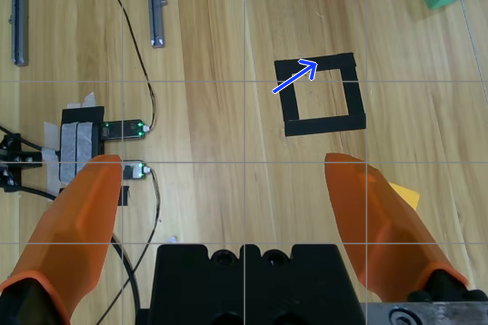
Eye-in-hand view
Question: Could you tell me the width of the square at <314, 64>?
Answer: I'd estimate 10.3 cm.

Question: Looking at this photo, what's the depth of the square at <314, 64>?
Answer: It's 46.2 cm away.

